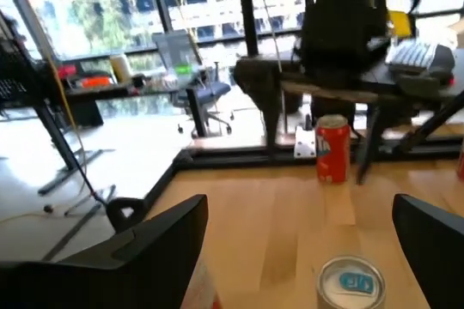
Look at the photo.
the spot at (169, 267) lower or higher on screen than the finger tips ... Lower.
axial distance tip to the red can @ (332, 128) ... 0.380 m.
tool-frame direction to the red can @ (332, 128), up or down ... Down.
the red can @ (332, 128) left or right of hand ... Right.
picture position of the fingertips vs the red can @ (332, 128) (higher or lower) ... Lower.
